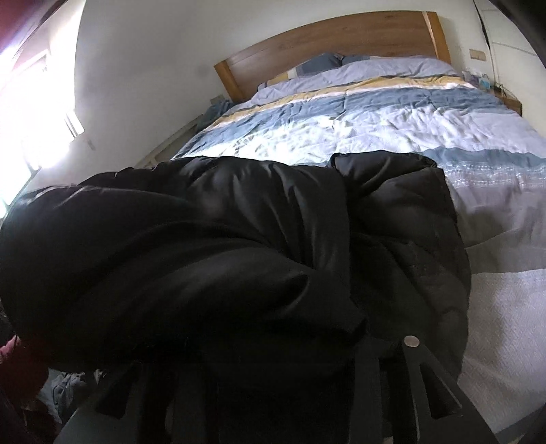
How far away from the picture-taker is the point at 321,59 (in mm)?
1079

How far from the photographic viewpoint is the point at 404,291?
0.112 meters

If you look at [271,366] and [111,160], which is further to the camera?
[111,160]

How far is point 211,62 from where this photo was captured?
1357 millimetres

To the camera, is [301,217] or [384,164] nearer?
[301,217]

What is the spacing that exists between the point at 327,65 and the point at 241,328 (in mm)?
1570

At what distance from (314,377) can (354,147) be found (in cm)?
42.9

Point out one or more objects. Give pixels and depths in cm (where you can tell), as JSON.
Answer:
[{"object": "bed", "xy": [375, 112], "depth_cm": 49.8}, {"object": "wooden headboard", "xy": [324, 41]}, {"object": "bright window", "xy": [27, 102]}, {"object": "jacket", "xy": [204, 245]}]

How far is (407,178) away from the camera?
158 mm

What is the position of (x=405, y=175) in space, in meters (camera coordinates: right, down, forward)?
(0.118, -0.053, 0.164)

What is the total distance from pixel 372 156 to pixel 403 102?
21.97 inches

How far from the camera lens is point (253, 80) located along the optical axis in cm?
140.6

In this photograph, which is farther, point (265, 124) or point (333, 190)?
point (265, 124)

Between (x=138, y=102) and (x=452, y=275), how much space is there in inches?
79.43

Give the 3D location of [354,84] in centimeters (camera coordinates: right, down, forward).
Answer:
(40.7, -78.7, 86.0)

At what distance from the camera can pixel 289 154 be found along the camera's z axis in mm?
480

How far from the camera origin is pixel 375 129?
414 millimetres

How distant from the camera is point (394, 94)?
58.3 cm
